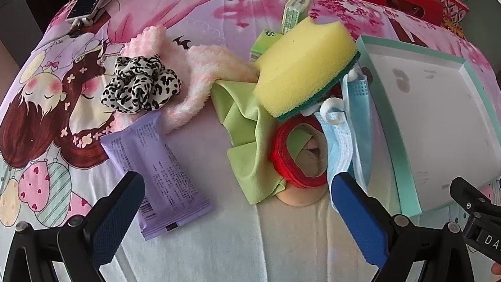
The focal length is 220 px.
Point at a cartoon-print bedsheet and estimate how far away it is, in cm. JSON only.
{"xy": [270, 265], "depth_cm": 14.2}
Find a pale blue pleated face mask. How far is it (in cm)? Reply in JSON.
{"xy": [344, 120], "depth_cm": 12.0}
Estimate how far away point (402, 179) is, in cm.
16.3
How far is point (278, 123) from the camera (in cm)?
16.8
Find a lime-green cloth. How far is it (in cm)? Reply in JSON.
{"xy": [240, 125], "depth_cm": 18.8}
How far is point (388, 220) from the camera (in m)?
0.061
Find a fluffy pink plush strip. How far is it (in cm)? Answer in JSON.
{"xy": [200, 65], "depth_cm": 19.5}
